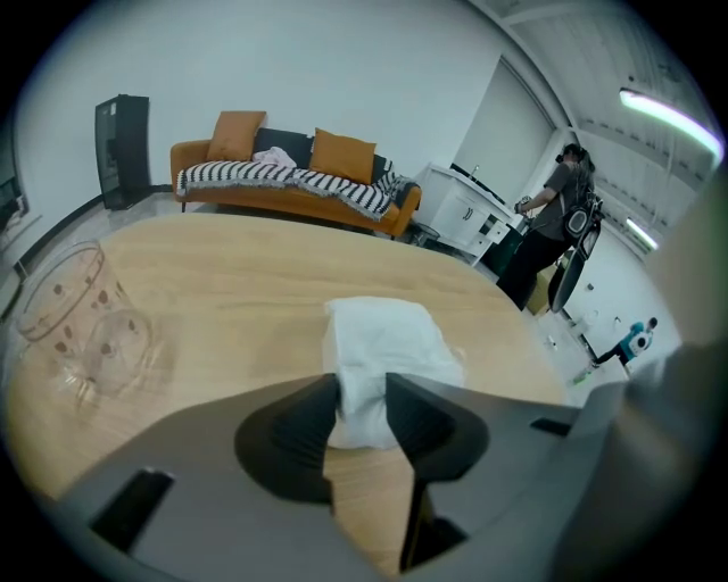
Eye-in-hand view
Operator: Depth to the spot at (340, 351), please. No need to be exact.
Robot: 10 cm or so.
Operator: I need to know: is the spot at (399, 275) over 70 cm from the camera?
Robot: No
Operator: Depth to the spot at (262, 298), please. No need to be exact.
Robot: Estimated at 17 cm.
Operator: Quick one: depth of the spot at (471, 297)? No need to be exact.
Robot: It's about 33 cm away.
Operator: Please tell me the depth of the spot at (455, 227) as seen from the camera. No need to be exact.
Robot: 151 cm, roughly.
